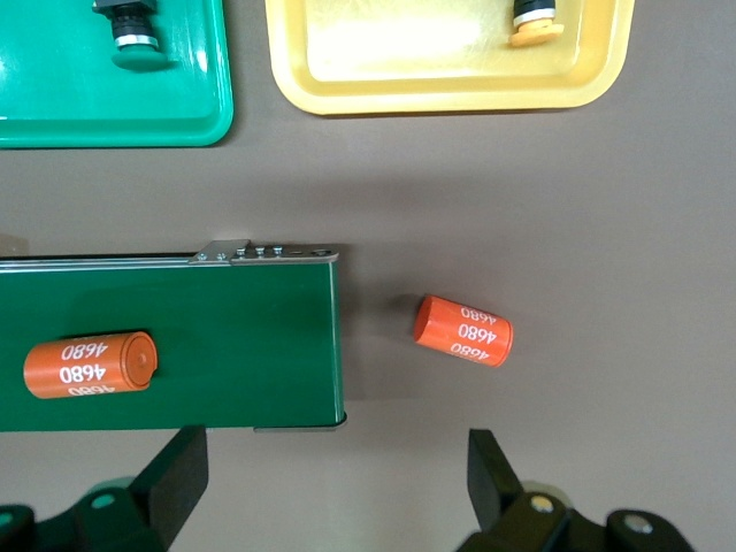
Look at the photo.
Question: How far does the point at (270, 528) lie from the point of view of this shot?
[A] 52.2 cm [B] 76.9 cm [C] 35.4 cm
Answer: [A] 52.2 cm

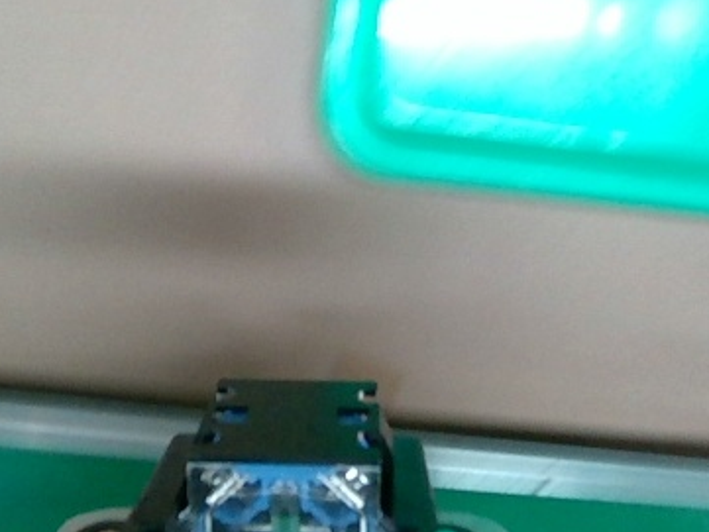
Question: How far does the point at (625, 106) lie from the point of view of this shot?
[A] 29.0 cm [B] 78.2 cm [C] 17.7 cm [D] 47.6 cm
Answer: [A] 29.0 cm

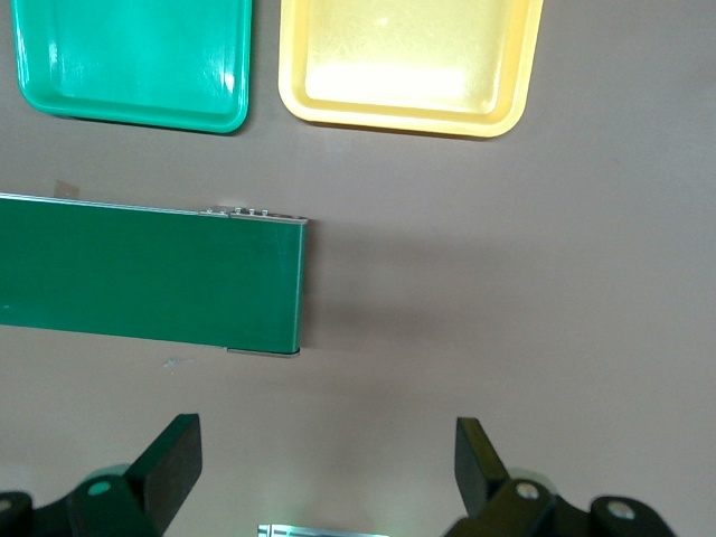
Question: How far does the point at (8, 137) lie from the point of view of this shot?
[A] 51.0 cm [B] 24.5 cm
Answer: [A] 51.0 cm

